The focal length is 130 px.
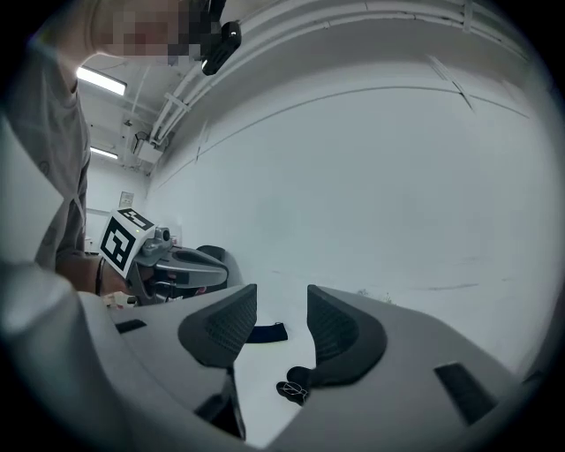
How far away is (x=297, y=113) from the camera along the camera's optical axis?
710mm

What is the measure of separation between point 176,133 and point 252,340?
3.812 metres

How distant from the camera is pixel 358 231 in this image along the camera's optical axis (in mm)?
506

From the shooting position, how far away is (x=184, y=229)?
1.261 metres

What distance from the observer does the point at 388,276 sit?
0.423m

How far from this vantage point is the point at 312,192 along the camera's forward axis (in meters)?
0.625

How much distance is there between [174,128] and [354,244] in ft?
12.133

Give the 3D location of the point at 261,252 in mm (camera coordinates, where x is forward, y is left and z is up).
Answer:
(731, 122, -160)

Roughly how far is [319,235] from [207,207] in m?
0.952

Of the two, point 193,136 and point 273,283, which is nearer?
point 273,283

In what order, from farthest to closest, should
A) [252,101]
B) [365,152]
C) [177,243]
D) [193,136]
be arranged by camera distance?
[193,136] > [177,243] > [252,101] > [365,152]

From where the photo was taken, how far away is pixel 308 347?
1.548 ft

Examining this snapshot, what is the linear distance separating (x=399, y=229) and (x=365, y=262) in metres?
0.191

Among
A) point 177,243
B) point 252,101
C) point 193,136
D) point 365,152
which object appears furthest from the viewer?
point 193,136

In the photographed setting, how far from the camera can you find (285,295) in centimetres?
63.2

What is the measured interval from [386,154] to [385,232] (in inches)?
13.63

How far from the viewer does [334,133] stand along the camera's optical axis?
0.591m

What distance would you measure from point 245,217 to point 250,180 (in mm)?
244

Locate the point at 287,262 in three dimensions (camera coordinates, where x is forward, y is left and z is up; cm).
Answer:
(65.0, -1.8, -19.6)

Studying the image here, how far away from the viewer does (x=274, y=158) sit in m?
0.755

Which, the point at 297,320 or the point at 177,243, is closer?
the point at 297,320

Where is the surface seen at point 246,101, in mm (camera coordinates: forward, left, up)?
(1027, 365, 1203)

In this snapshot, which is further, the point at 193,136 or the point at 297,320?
the point at 193,136
